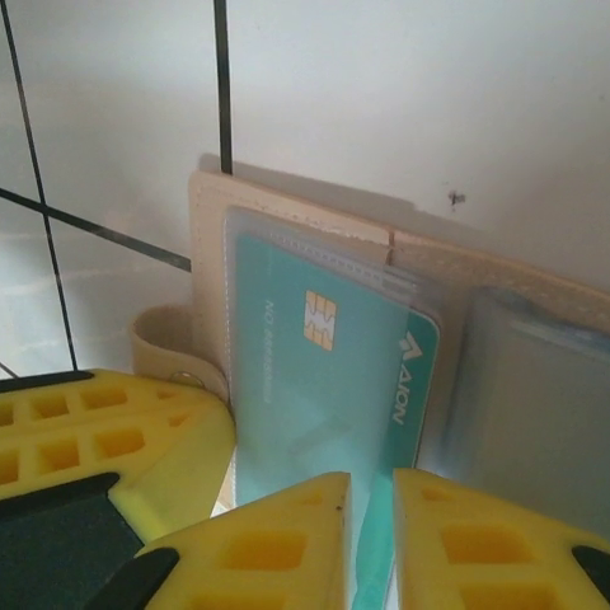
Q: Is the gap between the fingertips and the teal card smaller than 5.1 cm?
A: yes
